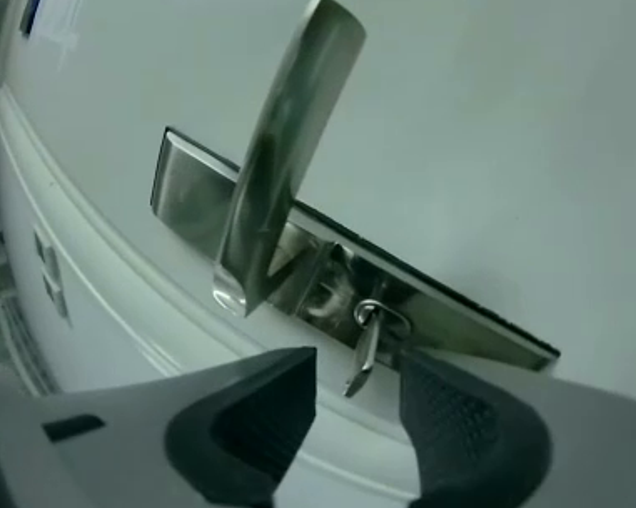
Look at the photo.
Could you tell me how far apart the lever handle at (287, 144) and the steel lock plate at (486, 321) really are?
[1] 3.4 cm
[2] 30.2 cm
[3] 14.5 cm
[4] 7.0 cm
[3]
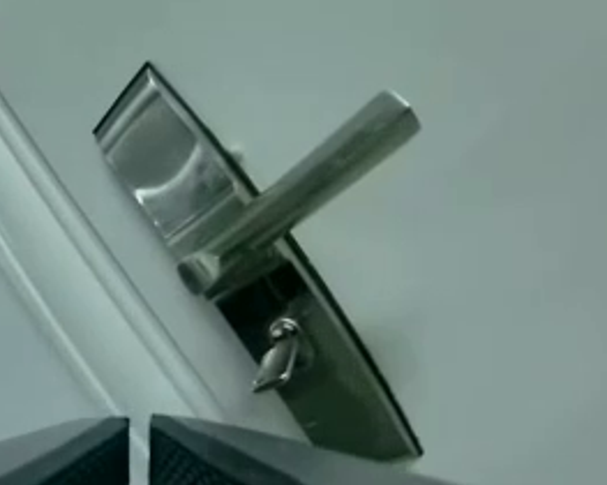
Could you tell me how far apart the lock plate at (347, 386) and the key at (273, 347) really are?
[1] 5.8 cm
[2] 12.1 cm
[1]
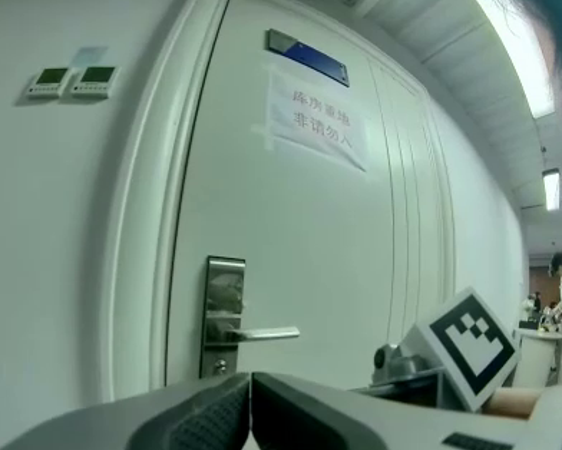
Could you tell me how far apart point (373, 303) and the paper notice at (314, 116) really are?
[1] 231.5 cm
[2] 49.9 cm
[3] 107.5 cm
[2]
